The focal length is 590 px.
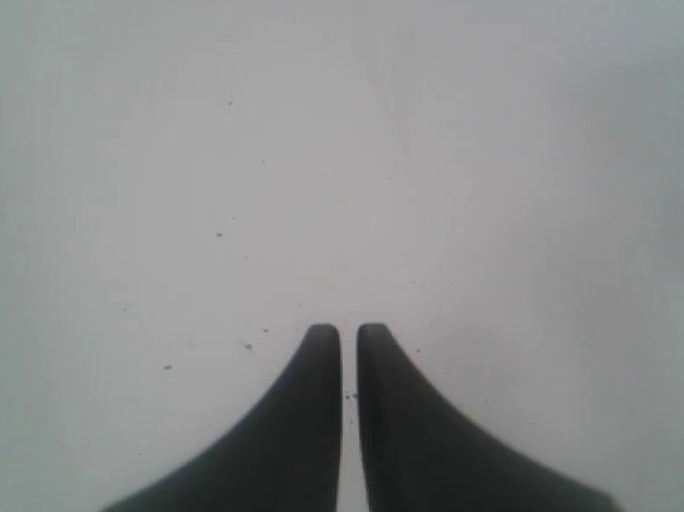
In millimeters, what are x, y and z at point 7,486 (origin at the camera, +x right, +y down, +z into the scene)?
(-348, 239, 636)

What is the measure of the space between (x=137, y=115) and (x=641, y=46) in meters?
0.601

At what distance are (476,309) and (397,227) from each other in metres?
0.132

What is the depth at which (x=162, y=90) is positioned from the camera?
2.214ft

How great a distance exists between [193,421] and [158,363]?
7.4 centimetres

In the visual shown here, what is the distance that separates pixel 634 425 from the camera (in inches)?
27.84

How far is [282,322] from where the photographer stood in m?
0.668

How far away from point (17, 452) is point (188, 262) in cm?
26.2

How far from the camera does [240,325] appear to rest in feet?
2.180

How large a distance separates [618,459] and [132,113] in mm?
692

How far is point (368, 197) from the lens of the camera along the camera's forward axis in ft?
2.238

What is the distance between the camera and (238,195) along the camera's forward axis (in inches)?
26.47

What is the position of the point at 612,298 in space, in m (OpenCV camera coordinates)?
(0.319, 0.050, 0.700)

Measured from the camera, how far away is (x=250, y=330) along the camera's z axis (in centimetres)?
66.5

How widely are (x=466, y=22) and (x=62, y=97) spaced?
0.476 meters

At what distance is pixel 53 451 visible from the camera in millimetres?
642

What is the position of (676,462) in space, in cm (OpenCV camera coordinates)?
(39.3, 24.2, 70.9)

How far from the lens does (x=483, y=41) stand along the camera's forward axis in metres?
0.696
